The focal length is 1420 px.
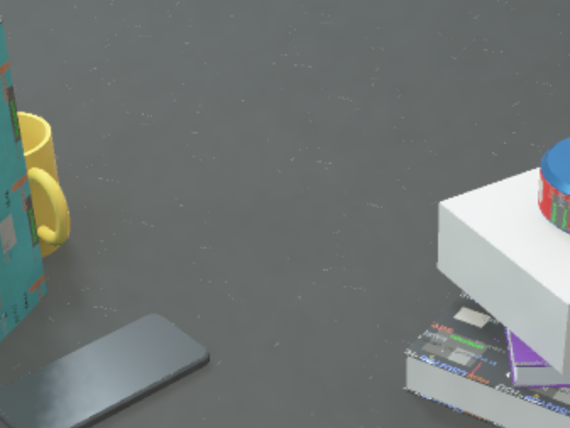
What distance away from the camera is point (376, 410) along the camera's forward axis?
0.92 metres

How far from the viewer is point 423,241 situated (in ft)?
3.54

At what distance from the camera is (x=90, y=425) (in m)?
0.91

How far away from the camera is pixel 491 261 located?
35.32 inches

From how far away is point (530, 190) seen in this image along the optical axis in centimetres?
94.1

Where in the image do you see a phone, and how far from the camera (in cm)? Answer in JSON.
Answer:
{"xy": [97, 381], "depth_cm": 93.9}

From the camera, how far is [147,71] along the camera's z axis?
4.380 feet
